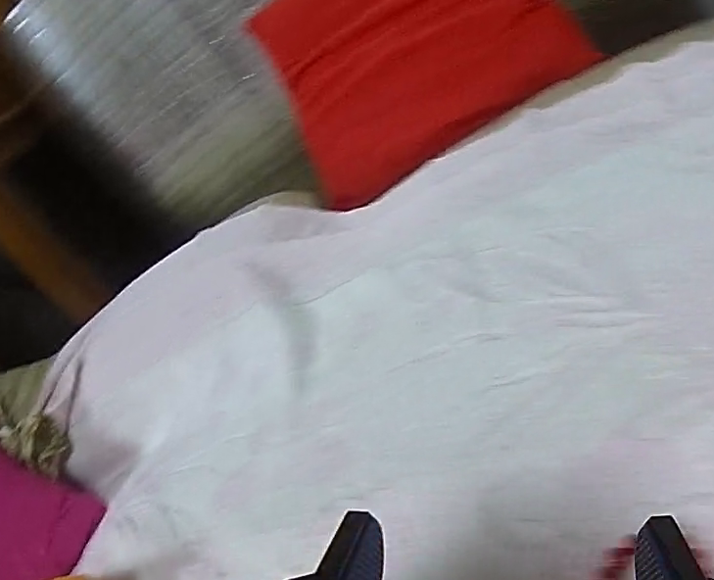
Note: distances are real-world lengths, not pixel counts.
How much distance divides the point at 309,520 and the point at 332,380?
128mm

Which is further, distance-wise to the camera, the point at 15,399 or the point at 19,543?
the point at 15,399

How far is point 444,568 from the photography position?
0.28 meters

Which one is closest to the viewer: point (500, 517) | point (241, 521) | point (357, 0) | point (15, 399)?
point (500, 517)

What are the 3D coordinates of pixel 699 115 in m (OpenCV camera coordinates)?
(0.264, -0.150, 0.412)

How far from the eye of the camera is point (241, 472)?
1.525ft

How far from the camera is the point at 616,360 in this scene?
0.29 meters

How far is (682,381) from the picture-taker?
0.843ft

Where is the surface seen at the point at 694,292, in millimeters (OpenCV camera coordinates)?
(183, -2, 292)

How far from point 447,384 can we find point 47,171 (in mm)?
960

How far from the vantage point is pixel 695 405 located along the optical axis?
0.24m

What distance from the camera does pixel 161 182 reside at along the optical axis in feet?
3.68

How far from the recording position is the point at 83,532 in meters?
0.61

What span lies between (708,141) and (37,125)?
1.11 m

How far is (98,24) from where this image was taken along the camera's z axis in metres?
0.92

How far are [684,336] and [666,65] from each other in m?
0.36

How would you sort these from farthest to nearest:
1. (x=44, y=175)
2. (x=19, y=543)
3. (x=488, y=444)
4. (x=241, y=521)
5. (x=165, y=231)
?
(x=165, y=231) → (x=44, y=175) → (x=19, y=543) → (x=241, y=521) → (x=488, y=444)

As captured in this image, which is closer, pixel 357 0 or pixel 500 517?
pixel 500 517

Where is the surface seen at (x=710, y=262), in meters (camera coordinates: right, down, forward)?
(0.198, -0.020, 0.300)

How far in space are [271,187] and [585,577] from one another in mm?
988

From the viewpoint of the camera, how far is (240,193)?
3.722ft

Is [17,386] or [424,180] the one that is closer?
[424,180]

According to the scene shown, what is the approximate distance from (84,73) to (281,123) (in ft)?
1.28
